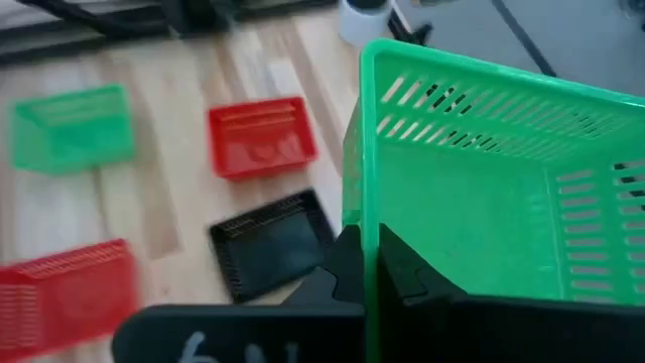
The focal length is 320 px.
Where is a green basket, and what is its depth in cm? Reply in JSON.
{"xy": [73, 135], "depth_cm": 53.2}
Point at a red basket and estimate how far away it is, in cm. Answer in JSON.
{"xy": [260, 131], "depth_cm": 55.9}
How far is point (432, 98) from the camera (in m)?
0.16
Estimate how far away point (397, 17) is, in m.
0.71
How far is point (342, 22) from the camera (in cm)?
67.0
